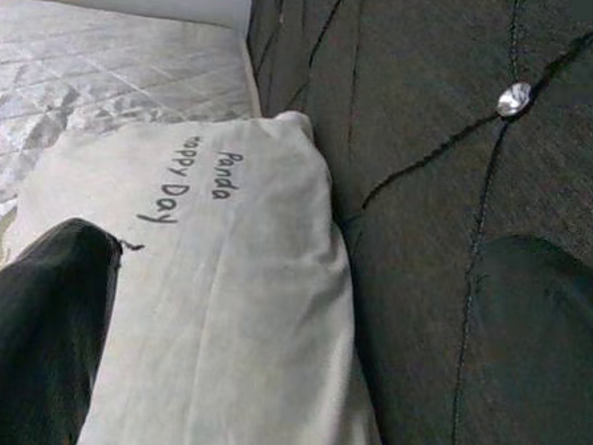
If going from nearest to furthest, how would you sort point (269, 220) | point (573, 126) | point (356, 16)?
point (573, 126), point (269, 220), point (356, 16)

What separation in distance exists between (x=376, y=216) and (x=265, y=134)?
19.7cm

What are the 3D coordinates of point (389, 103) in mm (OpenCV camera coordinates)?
(73, -93, 429)

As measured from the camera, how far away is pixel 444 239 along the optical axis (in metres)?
0.328

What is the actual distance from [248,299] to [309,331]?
1.89 inches

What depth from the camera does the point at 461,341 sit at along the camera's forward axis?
0.985 ft

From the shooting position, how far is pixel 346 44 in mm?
552

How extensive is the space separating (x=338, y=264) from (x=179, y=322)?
163mm

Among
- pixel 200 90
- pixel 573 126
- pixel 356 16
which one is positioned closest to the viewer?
pixel 573 126

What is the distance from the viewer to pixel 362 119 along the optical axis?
48.4cm

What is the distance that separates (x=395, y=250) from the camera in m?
0.393

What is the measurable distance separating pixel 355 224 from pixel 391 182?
2.94 inches

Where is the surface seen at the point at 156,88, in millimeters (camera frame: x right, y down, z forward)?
(-261, -251, 991)

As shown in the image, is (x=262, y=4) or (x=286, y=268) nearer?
(x=286, y=268)

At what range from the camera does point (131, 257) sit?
0.380 m

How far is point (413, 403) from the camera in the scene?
0.341 metres

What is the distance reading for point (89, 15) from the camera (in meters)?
1.219

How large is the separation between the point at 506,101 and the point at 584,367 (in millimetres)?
237

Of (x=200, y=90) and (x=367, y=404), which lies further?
(x=200, y=90)

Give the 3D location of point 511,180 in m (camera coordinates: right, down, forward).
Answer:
(0.106, -0.020, 0.274)

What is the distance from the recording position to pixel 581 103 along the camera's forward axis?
234 millimetres

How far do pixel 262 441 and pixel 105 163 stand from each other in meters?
0.327

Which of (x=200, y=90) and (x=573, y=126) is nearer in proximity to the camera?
(x=573, y=126)
